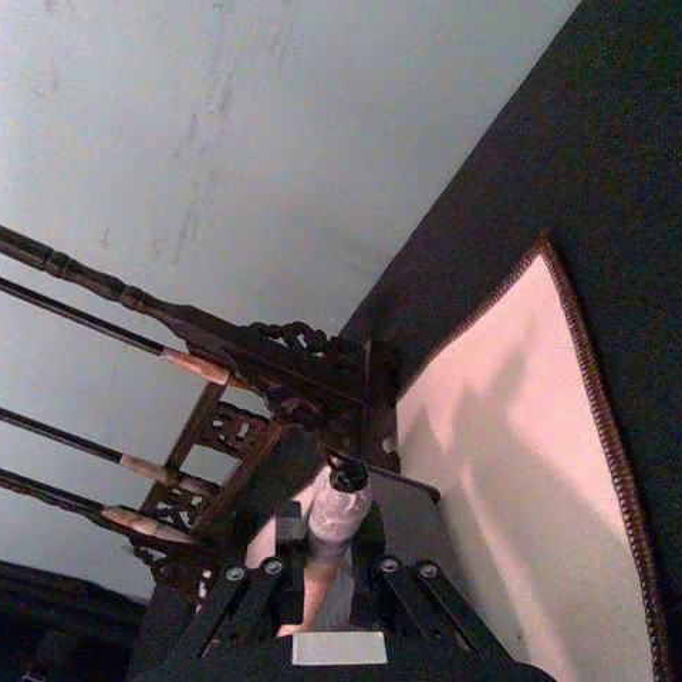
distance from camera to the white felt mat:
23.0 centimeters.
